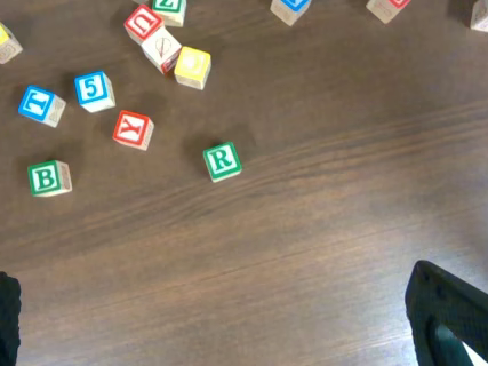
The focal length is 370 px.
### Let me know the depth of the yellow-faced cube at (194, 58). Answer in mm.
372 mm

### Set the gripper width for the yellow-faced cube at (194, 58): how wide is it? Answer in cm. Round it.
3 cm

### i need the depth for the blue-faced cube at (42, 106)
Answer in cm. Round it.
37 cm

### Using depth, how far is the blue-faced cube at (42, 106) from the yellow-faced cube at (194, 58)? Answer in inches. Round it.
6 in

